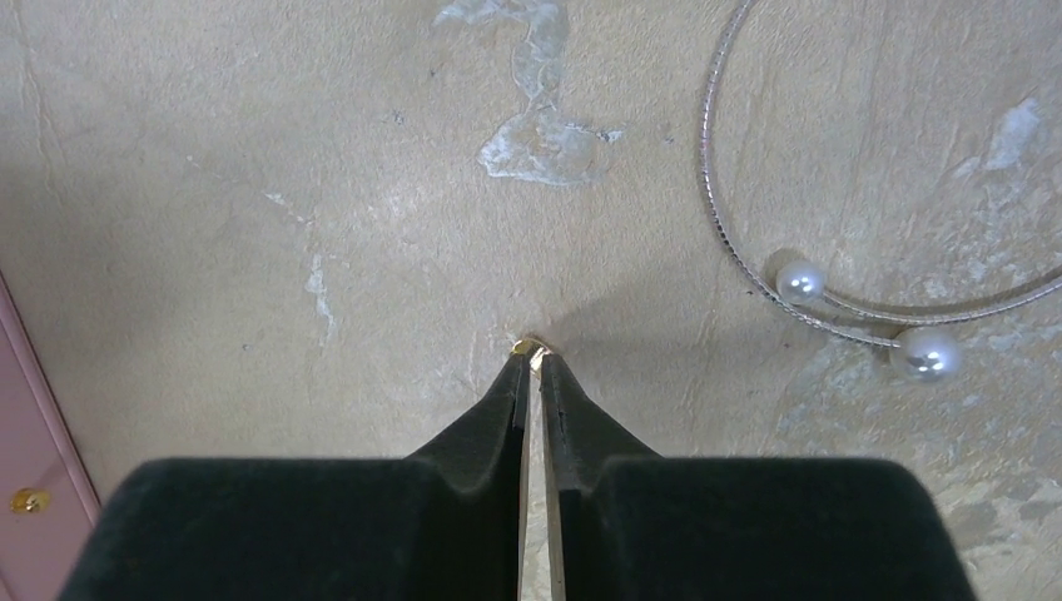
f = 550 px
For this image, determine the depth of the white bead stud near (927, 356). 6 inches
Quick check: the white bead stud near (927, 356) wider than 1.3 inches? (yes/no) No
